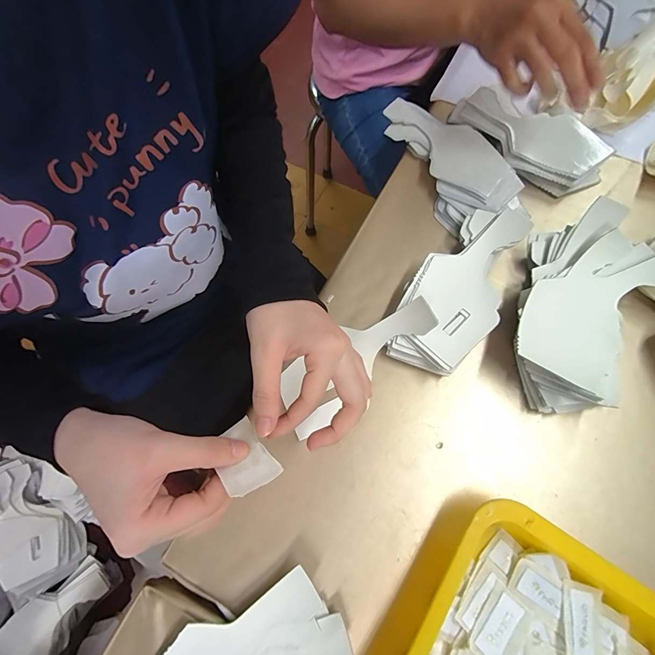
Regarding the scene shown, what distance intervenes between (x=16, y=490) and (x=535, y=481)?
0.768 metres

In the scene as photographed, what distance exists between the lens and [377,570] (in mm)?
313

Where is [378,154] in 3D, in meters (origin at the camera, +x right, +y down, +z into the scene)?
(0.097, -0.331, 0.664)

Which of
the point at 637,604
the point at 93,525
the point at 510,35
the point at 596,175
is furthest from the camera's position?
the point at 93,525

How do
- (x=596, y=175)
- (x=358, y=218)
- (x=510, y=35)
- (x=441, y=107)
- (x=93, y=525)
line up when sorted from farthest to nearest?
(x=358, y=218), (x=93, y=525), (x=441, y=107), (x=596, y=175), (x=510, y=35)

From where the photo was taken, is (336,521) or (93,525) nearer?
(336,521)

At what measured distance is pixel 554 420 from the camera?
1.165ft

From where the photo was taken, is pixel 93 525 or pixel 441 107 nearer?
pixel 441 107

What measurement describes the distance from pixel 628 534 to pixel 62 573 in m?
0.757

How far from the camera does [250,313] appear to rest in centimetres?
24.4

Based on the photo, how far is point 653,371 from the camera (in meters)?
0.371

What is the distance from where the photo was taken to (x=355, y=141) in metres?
0.695

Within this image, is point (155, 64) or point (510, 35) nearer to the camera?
point (155, 64)

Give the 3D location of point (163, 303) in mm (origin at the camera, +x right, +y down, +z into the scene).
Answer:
(-151, -23, 320)

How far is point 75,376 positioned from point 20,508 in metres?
0.419

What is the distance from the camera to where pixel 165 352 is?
409 mm

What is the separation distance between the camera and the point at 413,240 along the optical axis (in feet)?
1.421

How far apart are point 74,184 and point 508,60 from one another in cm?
43.0

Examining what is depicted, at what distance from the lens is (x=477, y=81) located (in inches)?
19.95

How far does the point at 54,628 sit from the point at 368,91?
105.7 cm

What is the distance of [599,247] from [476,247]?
12.6 centimetres

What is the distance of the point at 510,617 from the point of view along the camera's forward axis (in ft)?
0.937

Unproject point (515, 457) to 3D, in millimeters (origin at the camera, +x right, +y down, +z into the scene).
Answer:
(186, 128, 344)
